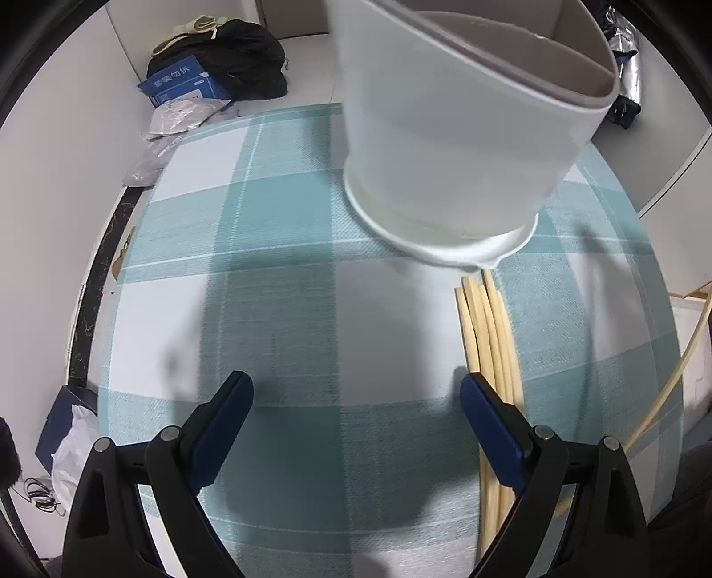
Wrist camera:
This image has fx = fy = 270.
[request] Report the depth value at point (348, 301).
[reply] That's 13.2 centimetres.
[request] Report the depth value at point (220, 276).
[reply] That's 13.9 centimetres.
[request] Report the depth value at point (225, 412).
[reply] That's 8.4 centimetres.
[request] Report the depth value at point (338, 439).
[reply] That's 10.9 centimetres.
